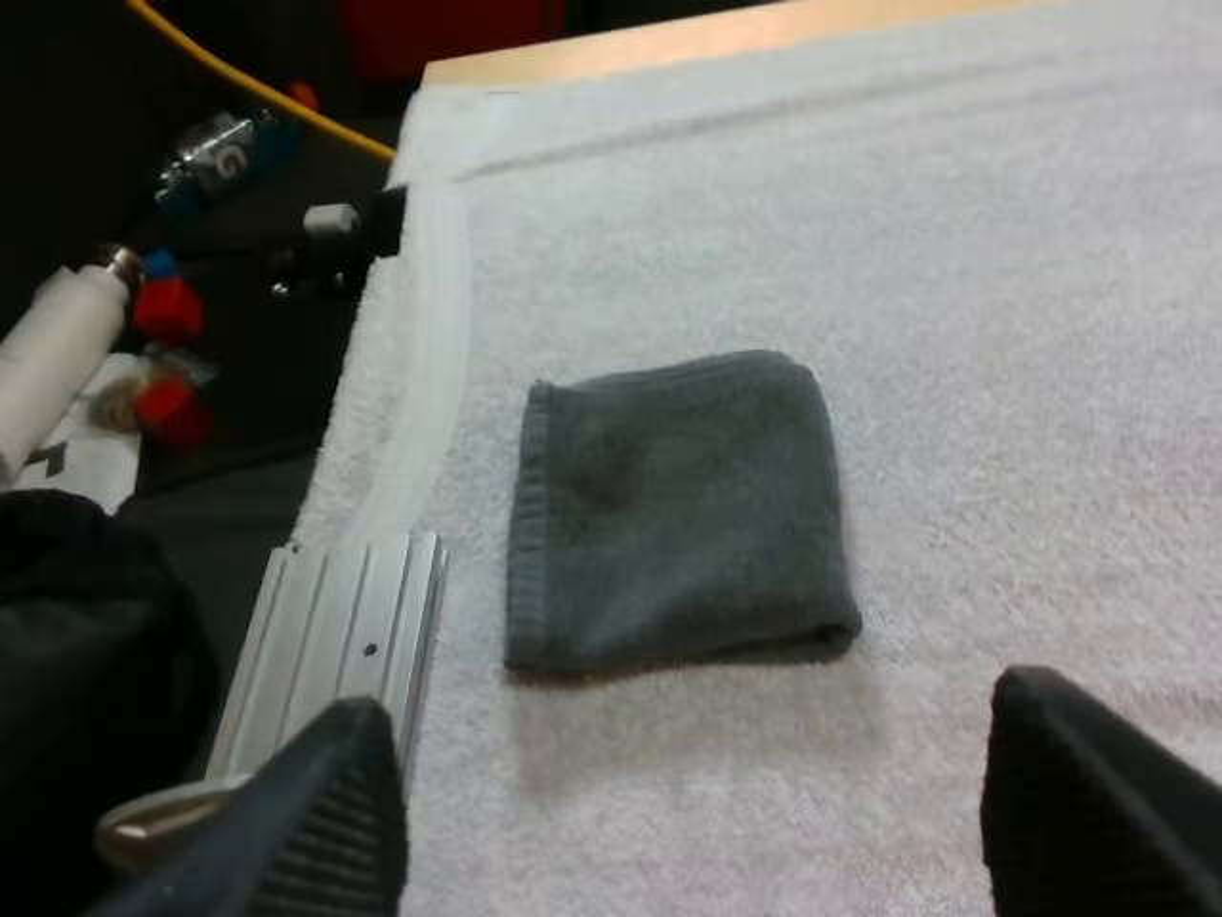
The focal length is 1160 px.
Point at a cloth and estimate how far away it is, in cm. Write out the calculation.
Position in the image: (676, 526)
Edge pixels: (512, 522), (838, 503)
Size in the image = sqrt((838 - 512)^2 + (522 - 503)^2) = 327 px
Physical size: about 13.4 cm
Depth = focal length * physical size / size in the image = 1160 * 13.4 / 327 = 47.5 cm
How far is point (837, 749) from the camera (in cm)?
42.0
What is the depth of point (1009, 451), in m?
0.496
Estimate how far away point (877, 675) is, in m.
0.437
